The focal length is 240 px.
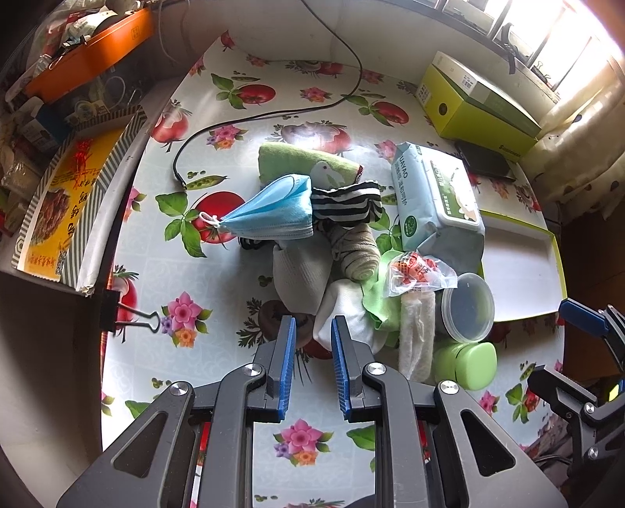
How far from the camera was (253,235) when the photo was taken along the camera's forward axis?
19.8cm

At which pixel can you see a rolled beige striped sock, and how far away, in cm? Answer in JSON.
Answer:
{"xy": [358, 250], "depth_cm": 20.8}

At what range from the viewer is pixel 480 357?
0.580 ft

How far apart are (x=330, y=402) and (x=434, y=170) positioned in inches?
10.82

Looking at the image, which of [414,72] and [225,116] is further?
[414,72]

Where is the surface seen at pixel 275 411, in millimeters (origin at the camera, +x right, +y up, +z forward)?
(-11, -48, 66)

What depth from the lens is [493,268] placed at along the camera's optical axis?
10.84 inches

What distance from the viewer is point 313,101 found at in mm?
342

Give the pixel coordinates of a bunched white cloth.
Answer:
[346, 312]

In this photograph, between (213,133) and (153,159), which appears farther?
(213,133)

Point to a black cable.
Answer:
(273, 113)

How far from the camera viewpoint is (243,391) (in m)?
0.068

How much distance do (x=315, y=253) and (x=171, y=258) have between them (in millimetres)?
160

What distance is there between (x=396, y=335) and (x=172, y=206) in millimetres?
291

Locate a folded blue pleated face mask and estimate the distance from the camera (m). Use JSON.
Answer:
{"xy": [273, 213], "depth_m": 0.185}

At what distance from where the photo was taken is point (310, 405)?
0.679 ft

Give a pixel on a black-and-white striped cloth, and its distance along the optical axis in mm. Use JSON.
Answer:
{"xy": [347, 203], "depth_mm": 183}

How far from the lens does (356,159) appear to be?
0.305 meters

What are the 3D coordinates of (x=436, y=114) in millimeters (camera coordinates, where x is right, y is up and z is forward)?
(241, 283, 348)

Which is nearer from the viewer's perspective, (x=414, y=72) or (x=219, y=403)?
(x=219, y=403)

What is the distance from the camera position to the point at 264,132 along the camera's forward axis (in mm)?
305

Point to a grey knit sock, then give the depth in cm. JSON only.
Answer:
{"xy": [298, 273], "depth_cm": 20.2}

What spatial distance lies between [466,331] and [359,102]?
0.399 metres
